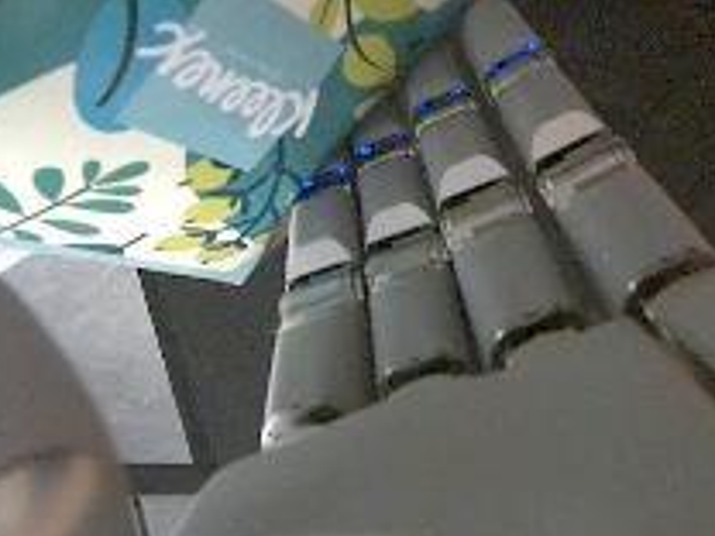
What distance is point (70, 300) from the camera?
1.41 meters

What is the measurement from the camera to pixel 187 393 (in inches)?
40.43

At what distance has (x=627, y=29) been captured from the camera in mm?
732

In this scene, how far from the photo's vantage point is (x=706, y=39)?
26.79 inches

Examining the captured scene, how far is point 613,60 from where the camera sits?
0.73 m

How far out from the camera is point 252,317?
977mm

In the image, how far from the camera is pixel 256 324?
971mm

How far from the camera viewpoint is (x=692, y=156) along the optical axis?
66.8 centimetres

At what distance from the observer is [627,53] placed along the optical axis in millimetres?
728
